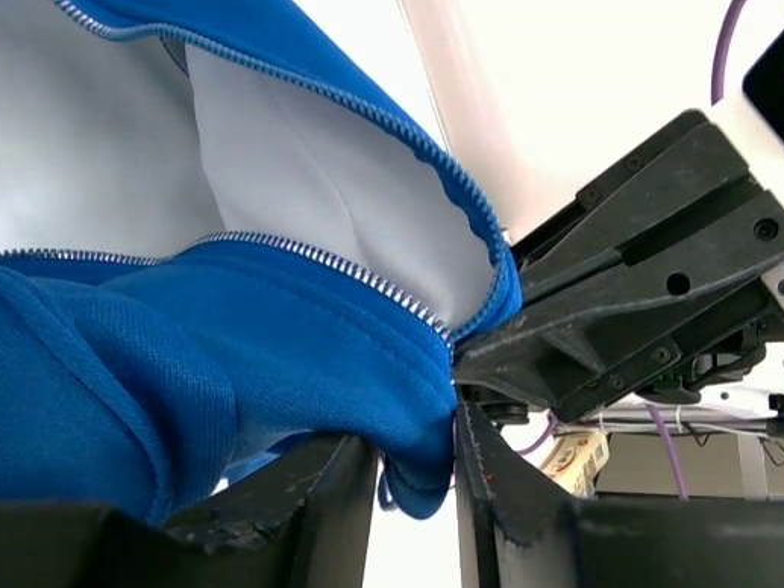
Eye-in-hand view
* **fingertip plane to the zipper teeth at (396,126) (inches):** 1.7
